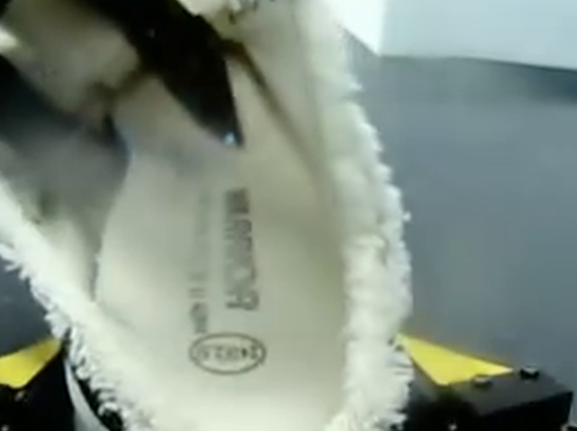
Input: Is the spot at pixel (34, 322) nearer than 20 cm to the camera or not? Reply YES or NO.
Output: YES
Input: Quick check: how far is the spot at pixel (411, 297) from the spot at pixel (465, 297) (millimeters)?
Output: 21 mm
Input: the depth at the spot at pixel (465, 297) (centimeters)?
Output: 16.0 cm
